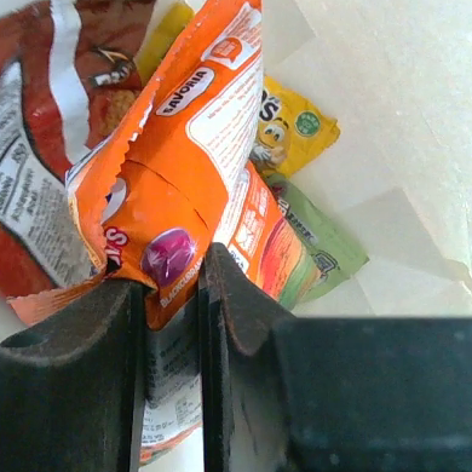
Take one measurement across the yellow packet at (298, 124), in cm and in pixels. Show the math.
Real size ≈ 5.1 cm
Opposite edges: (289, 175), (303, 97)
Apparent size = sqrt((303 - 289)^2 + (175 - 97)^2) = 79 px
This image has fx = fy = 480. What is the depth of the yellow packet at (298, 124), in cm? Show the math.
Distance from the camera = focal length * real size / apparent size = 480 * 5.1 / 79 = 31.0 cm
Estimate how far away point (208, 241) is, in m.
0.13
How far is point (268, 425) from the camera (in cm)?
3.6
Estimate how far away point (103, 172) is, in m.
0.11
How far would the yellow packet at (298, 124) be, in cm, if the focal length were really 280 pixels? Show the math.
Distance from the camera = focal length * real size / apparent size = 280 * 5.1 / 79 = 18.1 cm
